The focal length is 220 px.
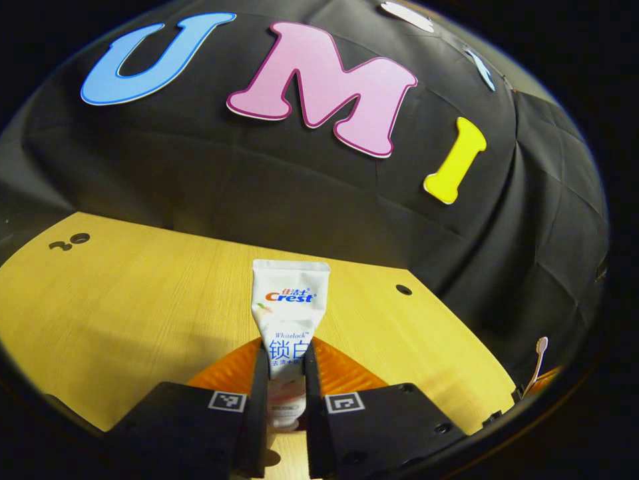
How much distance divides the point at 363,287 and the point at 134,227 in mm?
576

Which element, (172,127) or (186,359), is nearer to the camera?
(186,359)

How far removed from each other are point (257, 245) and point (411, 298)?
0.43m

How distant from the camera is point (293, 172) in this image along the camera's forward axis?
1.343 feet

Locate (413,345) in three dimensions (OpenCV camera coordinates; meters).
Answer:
(0.186, 0.222, 0.332)

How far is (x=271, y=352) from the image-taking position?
0.348ft

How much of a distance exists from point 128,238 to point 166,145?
0.24 m

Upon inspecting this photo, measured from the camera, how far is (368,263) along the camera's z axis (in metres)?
0.61

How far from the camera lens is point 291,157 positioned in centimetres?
38.8

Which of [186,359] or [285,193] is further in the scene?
[285,193]

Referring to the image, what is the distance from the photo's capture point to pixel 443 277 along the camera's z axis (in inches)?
29.32

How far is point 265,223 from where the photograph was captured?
465 mm

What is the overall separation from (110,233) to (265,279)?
461 millimetres

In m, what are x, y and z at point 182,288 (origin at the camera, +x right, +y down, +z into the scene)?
(-0.212, 0.086, 0.276)

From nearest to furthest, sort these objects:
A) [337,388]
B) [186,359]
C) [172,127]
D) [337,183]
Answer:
[337,388] < [186,359] < [172,127] < [337,183]

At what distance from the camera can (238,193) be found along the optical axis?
0.41m

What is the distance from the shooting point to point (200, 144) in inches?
12.60

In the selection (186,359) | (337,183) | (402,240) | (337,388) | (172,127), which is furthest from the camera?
(402,240)

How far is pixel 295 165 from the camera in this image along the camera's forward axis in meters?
0.40

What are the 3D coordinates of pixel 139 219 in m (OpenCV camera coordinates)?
(-0.419, -0.061, 0.368)

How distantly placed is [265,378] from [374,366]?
254mm

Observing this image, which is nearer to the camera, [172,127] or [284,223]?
[172,127]

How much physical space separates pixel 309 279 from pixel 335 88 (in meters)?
0.41
